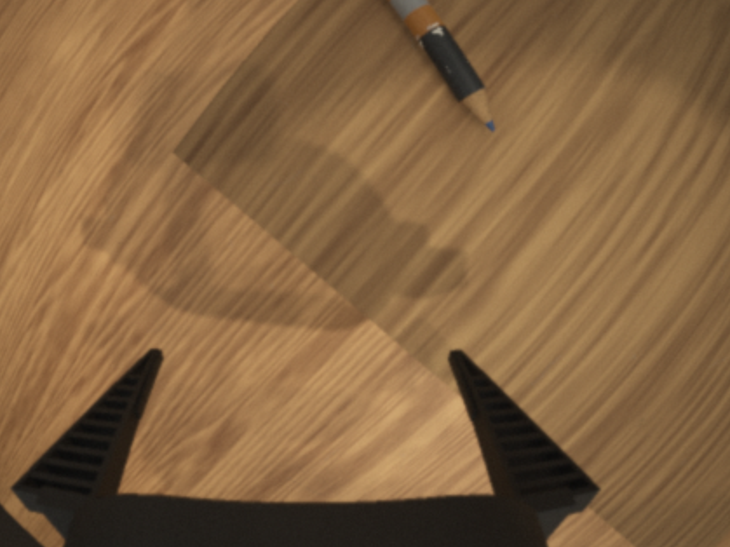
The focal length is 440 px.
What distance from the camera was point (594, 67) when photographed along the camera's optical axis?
0.512 ft

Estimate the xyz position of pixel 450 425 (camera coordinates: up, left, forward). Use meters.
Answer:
(-0.067, -0.039, 0.183)

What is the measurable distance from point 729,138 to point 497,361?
165mm

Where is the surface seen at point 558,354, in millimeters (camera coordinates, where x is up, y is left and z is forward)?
(-35, -85, 176)

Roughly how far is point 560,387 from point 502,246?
0.230 ft

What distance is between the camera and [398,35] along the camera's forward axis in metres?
0.155

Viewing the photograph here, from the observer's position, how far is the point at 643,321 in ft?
0.570

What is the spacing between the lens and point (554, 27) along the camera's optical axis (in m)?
0.153

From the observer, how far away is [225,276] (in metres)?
0.172

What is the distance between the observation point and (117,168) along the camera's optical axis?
164 millimetres

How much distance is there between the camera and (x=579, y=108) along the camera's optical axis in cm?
15.9

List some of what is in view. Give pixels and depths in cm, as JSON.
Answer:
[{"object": "marker", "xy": [425, 27], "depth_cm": 14.3}]

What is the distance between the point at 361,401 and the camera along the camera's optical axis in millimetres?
181
